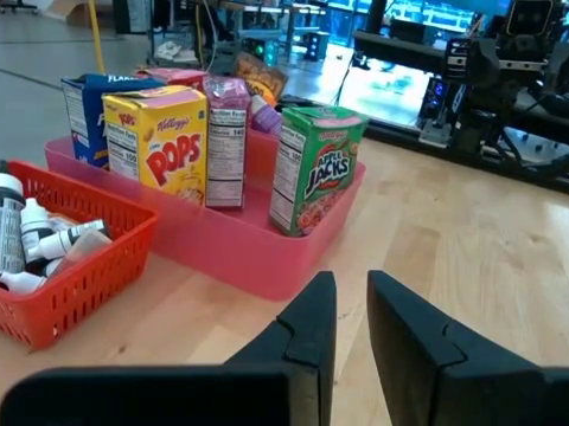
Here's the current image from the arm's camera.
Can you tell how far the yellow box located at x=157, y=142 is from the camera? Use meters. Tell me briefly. In this image, the depth of the yellow box located at x=157, y=142 is roughly 0.311 metres.
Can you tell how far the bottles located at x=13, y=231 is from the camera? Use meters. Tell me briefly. In this image, the depth of the bottles located at x=13, y=231 is roughly 0.267 metres.
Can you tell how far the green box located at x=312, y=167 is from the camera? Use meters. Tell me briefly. In this image, the depth of the green box located at x=312, y=167 is roughly 0.346 metres.
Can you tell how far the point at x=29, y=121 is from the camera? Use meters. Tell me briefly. In this image, the depth of the point at x=29, y=121 is roughly 2.716 metres.
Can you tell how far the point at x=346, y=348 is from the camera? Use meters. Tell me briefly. In this image, the depth of the point at x=346, y=348 is roughly 0.271 metres.
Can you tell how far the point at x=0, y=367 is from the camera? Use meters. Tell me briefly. In this image, the depth of the point at x=0, y=367 is roughly 0.230 metres.
